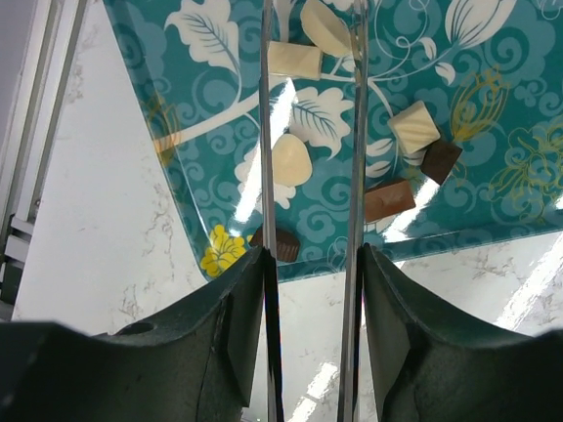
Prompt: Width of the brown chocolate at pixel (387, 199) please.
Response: 0.9 inches

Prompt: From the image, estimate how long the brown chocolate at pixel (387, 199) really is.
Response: 1.3 inches

